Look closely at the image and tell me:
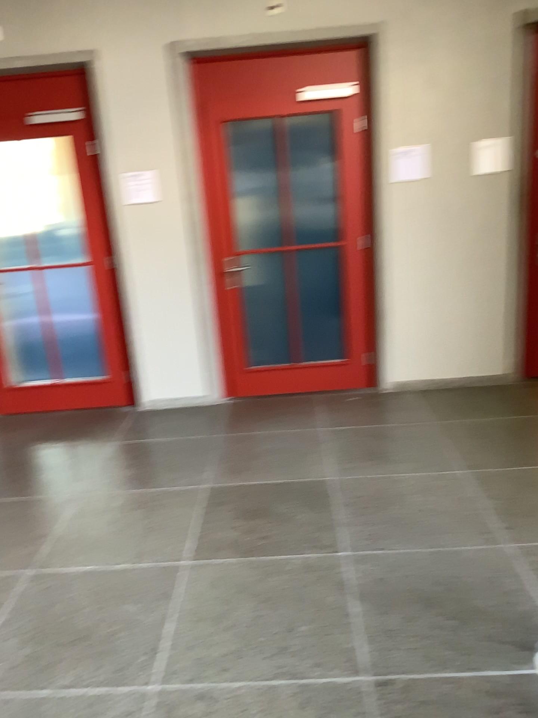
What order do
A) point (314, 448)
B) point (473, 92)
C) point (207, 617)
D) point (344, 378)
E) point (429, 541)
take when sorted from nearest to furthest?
point (207, 617)
point (429, 541)
point (314, 448)
point (473, 92)
point (344, 378)

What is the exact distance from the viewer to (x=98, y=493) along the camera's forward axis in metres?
3.24

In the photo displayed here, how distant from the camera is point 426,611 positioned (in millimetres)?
2191

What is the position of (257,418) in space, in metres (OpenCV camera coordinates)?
(-0.09, 0.43, 4.15)

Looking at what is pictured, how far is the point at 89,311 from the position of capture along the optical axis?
4.55 m

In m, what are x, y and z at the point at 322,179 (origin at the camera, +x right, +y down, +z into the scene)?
(0.37, -1.24, 4.15)

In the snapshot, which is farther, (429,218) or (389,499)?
(429,218)

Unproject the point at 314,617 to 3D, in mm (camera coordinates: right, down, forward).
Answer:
(163, 966, 2201)

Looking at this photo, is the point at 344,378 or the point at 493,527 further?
the point at 344,378

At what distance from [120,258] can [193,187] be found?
72 centimetres

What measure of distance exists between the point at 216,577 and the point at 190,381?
2.19 meters

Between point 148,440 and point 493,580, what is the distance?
233 cm

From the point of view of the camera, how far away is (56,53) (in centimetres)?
387

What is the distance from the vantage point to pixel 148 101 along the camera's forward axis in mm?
3928

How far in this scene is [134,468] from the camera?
3.52m

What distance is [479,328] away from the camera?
4355 millimetres

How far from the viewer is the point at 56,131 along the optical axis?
4055 millimetres

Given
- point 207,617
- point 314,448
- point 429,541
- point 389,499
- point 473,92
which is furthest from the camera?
point 473,92

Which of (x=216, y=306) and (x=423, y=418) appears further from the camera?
(x=216, y=306)

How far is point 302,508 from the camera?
9.67 feet

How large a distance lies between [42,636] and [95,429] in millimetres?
2062

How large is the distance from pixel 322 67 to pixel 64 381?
2981 mm

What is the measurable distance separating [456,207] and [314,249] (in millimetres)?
1029
